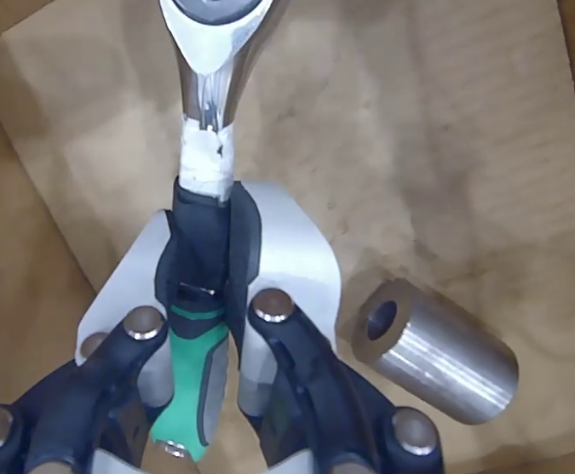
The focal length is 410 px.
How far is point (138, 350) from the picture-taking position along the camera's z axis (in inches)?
3.15

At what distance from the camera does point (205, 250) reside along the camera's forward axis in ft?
0.356

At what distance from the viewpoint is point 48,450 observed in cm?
6.4

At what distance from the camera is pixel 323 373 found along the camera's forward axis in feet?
0.269

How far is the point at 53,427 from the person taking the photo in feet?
0.217

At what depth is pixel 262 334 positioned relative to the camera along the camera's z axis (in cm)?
8.8

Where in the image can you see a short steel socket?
(439, 358)
